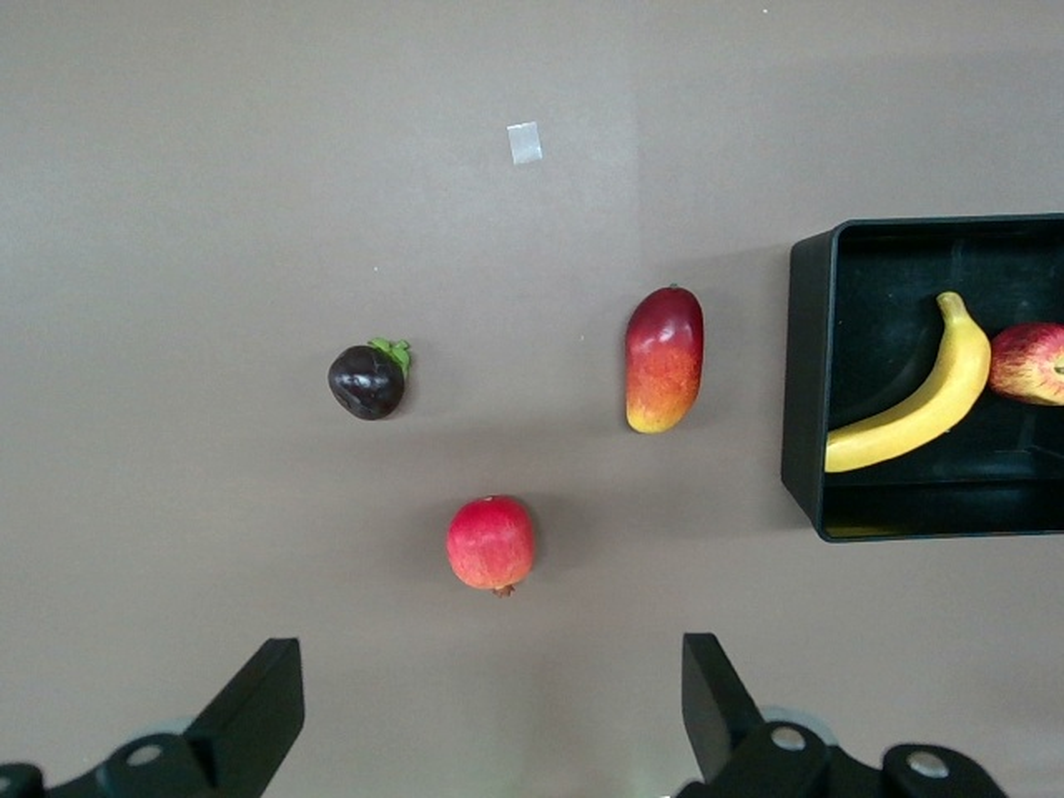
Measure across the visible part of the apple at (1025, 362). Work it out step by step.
Actual size ≈ 6.5 cm
Opposite edges: (1025, 323), (1025, 401)
Apparent size = 401 - 323 = 78 px
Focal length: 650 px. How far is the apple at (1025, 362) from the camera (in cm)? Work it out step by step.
Depth = focal length * actual size / apparent size = 650 * 6.5 / 78 = 54.2 cm
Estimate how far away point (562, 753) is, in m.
0.645
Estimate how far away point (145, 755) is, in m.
0.102
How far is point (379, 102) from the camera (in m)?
0.517
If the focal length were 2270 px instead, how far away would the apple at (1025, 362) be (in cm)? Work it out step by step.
Depth = focal length * actual size / apparent size = 2270 * 6.5 / 78 = 189.2 cm
